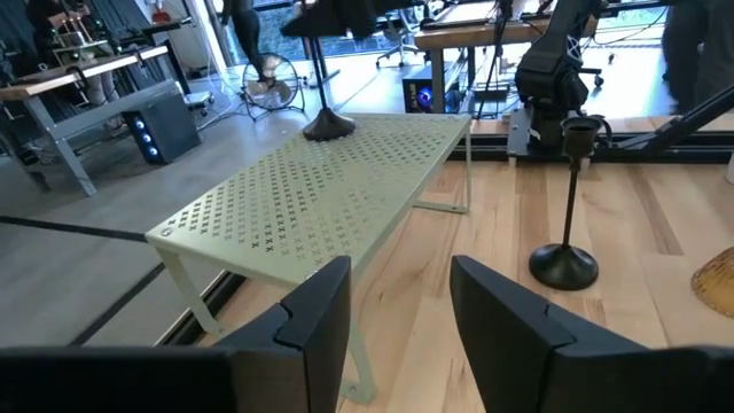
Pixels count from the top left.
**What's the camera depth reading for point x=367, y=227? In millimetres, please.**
approx. 307 mm

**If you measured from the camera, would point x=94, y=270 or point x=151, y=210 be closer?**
point x=94, y=270

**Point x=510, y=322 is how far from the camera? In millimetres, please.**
approx. 71 mm

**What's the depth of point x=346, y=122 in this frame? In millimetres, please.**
approx. 491 mm

